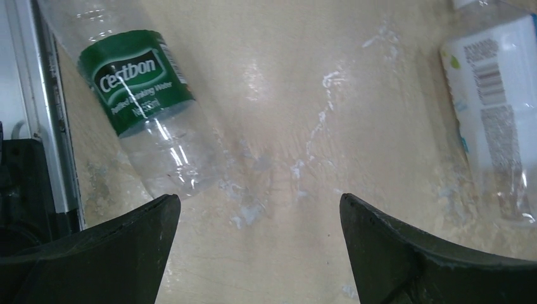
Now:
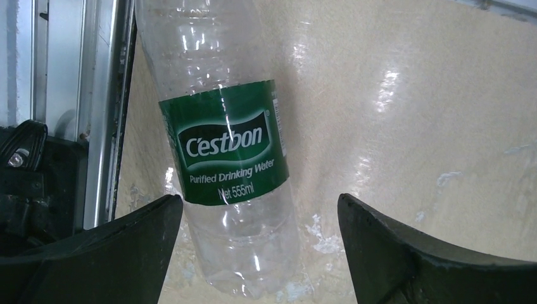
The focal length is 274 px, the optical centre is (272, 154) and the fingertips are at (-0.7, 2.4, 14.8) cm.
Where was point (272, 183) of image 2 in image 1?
[176, 99]
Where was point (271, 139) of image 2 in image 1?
[165, 68]
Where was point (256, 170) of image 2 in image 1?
[156, 89]
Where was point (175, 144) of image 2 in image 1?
[94, 89]
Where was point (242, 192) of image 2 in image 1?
[151, 106]
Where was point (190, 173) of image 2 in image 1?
[111, 107]
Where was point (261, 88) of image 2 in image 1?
[146, 34]
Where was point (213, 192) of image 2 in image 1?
[129, 113]
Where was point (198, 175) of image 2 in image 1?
[115, 104]
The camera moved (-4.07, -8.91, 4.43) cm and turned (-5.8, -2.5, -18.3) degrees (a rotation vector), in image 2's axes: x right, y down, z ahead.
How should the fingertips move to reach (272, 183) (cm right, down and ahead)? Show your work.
Match in image 1: (176, 99)
Lens distortion: small
Corrected for the turn = (176, 99) rotated by (5.8, 2.5, 18.3) degrees = (213, 44)
Disparity in y = 44 - 183 = -139 px
Pixels from centre = 44 - 154 = -110 px
Depth = (focal length * move down - pixels from centre * move ahead) / disparity = (274 * (-8.91) - (-110) * 4.43) / (-139) = (-2441.34 - (-487.3)) / (-139) = -1954.04 / (-139) = 14.1 cm
Right of the camera = (x - centre x) * depth / focal length = (272 - 272) * 14.1 / 274 = 0.0 cm
Down from the camera = (y - centre y) * depth / focal length = (183 - 154) * 14.1 / 274 = 1.5 cm
Offset = (right, down, depth) - fingertips = (0.0, 1.5, 14.1) - (-0.7, 2.4, 14.8) = (0.7, -0.9, -0.7) cm
Is that point where the fingertips would close? maybe
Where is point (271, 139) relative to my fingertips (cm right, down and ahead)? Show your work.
Match in image 1: (165, 68)
Lens distortion: small
Corrected for the turn = (165, 68) rotated by (5.8, 2.5, 18.3) degrees = (212, 10)
Disparity in y = 10 - 139 = -129 px
Pixels from centre = 10 - 154 = -144 px
Depth = (focal length * move down - pixels from centre * move ahead) / disparity = (274 * (-8.91) - (-144) * 4.43) / (-129) = (-2441.34 - (-637.92)) / (-129) = -1803.42 / (-129) = 14.0 cm
Right of the camera = (x - centre x) * depth / focal length = (271 - 272) * 14.0 / 274 = -0.1 cm
Down from the camera = (y - centre y) * depth / focal length = (139 - 154) * 14.0 / 274 = -0.8 cm
Offset = (right, down, depth) - fingertips = (-0.1, -0.8, 14.0) - (-0.7, 2.4, 14.8) = (0.6, -3.2, -0.8) cm
Is that point where the fingertips would close? no
